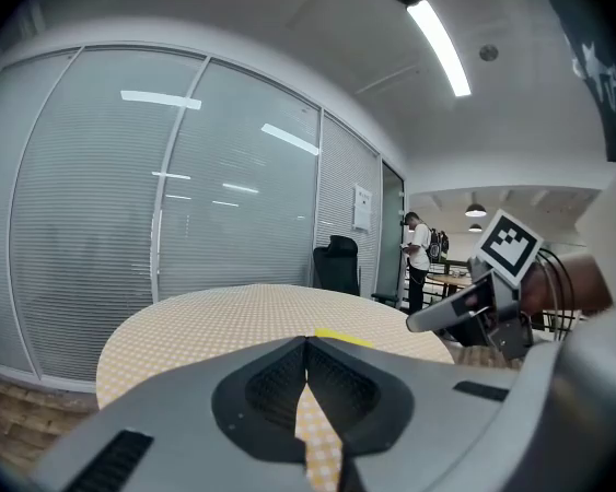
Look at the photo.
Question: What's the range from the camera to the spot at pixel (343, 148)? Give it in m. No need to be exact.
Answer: Approx. 1.54 m

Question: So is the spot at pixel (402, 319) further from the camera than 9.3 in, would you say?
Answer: Yep

